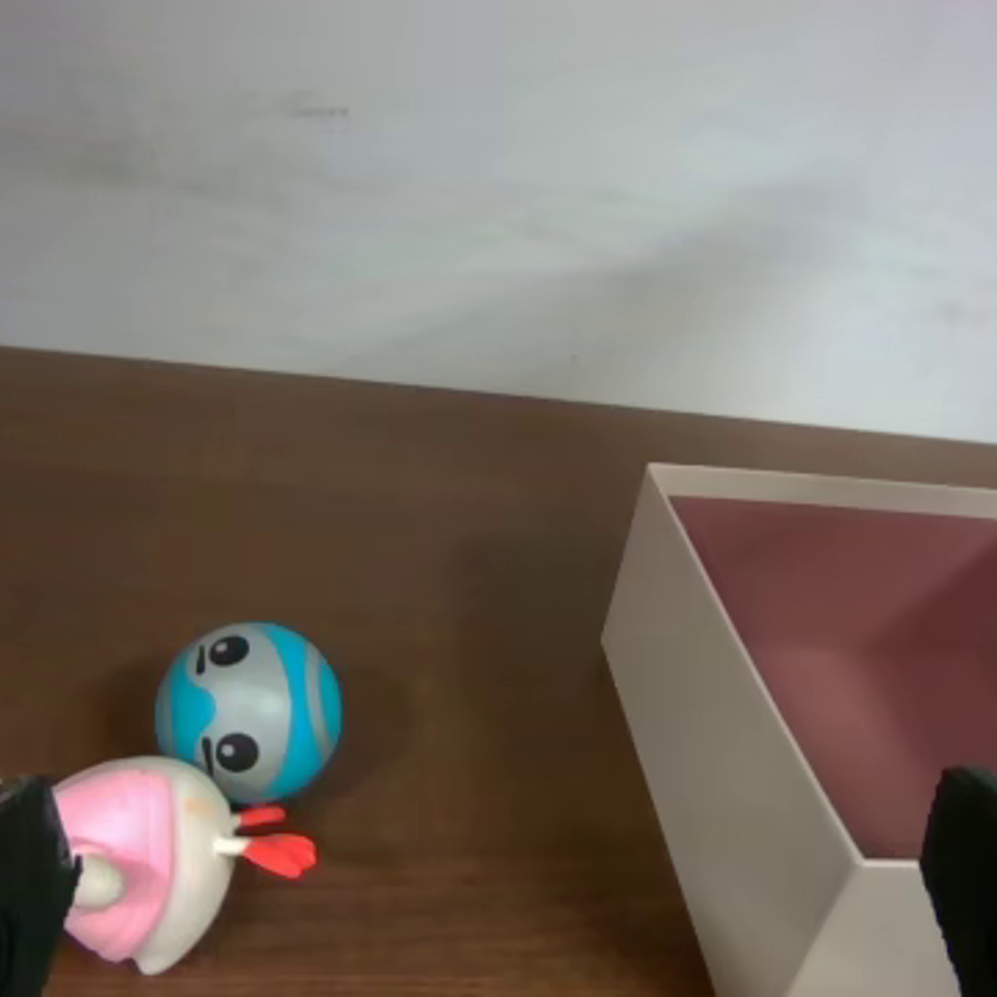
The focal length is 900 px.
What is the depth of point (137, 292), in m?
0.576
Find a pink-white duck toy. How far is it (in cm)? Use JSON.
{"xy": [150, 821], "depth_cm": 23.3}
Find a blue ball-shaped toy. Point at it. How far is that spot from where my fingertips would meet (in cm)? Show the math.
Where the fingertips would meet: at (498, 818), depth ≈ 9.5 cm
Blue ball-shaped toy: at (247, 715), depth ≈ 27.0 cm
Ahead = object depth - fingertip depth = 27.0 - 9.5 = 17.5 cm
Right of the fingertips ≈ -7.7 cm
Down from the fingertips ≈ 3.1 cm
Distance = √(ahead² + right² + down²) = √(17.5² + (-7.7)² + 3.1²) = 19.4 cm
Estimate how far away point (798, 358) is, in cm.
64.9
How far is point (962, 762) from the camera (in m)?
0.374
